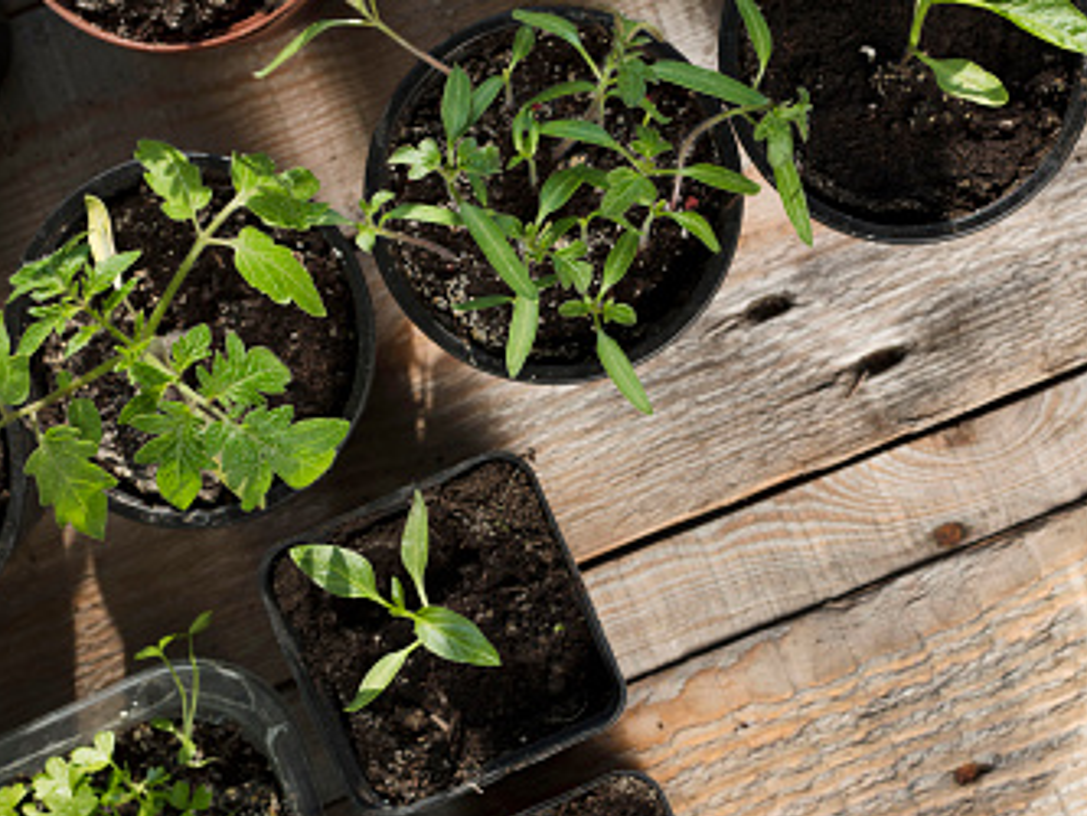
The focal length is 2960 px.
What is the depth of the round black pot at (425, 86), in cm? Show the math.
Endpoints: (365, 195), (739, 197)
True size ≈ 11.1 cm
Size in the image = √((739 - 365)² + (197 - 195)²) = 374 px
Distance = focal length × true size / size in the image = 2960 × 11.1 / 374 = 87.9 cm
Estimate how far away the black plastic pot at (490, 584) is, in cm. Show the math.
Endpoints: (382, 501), (504, 777)
True size ≈ 8.9 cm
Size in the image = √((504 - 382)² + (777 - 501)²) = 302 px
Distance = focal length × true size / size in the image = 2960 × 8.9 / 302 = 87.2 cm
